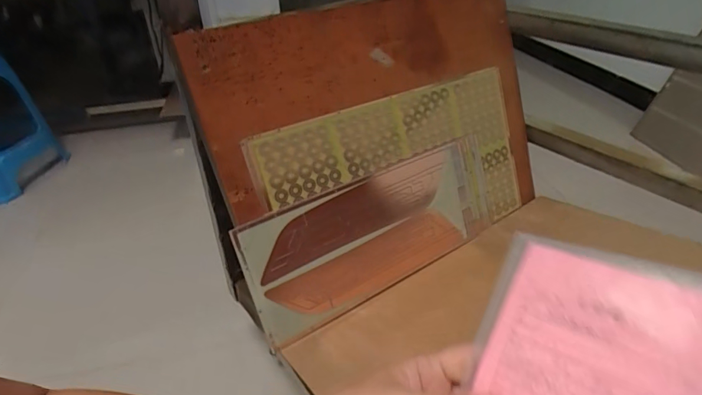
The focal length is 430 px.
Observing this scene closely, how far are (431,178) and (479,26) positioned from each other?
311 millimetres

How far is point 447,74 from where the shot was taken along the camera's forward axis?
0.755 meters

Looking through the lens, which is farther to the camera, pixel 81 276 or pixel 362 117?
pixel 81 276

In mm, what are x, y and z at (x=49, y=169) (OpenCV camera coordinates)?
(-1091, -101, 1540)

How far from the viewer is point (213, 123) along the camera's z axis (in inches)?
21.04

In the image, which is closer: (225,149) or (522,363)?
(522,363)

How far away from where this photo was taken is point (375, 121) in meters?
0.679

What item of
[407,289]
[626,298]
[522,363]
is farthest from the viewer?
[407,289]

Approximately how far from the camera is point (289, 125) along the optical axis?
0.594 meters

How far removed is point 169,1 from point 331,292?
437mm

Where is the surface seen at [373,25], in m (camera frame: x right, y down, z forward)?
(0.035, -0.265, 0.656)

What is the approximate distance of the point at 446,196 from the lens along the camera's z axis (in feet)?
2.477

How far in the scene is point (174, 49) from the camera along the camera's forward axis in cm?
53.3

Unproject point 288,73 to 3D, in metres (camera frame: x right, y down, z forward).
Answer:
(-0.088, -0.172, 0.593)

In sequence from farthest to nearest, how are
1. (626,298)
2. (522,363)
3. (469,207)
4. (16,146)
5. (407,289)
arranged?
(16,146) > (469,207) > (407,289) > (522,363) > (626,298)

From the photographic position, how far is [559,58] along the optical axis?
6.324 feet

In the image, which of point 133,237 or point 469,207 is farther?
point 133,237

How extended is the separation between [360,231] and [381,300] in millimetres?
120

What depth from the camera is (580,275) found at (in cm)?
22.9

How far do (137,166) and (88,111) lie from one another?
0.268 metres

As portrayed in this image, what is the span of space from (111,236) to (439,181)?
1.392 meters

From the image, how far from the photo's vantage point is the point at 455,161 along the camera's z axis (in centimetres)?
76.0

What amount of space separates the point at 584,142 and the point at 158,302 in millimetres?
1520
